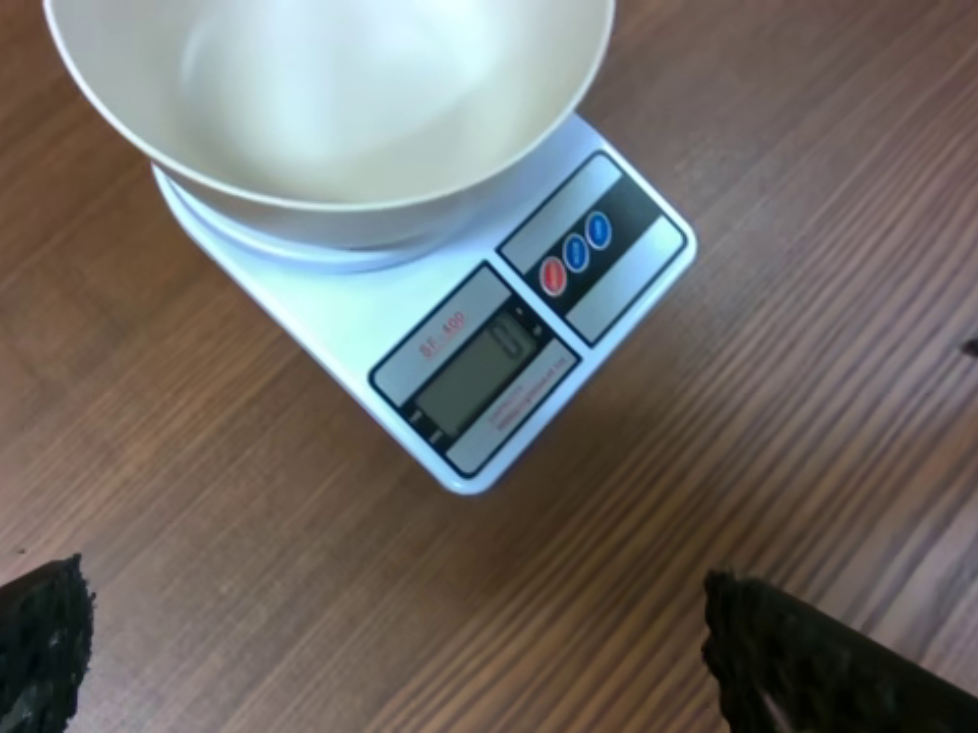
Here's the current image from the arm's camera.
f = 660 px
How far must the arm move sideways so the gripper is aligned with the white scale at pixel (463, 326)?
right by 2.0 cm
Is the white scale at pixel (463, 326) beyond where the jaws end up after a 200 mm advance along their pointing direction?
no
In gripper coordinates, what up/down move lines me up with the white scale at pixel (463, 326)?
down by 2.6 cm
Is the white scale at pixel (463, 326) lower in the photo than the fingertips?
no
